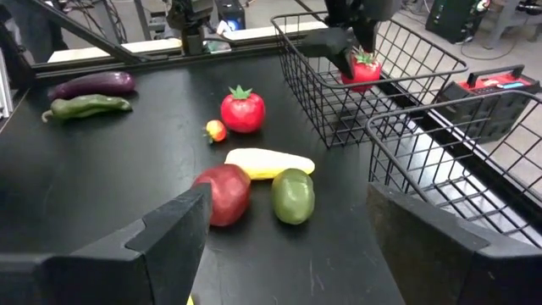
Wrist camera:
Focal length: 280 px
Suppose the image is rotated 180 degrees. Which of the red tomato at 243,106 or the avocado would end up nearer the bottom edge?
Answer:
the red tomato
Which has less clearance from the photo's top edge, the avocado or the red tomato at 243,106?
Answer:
the red tomato
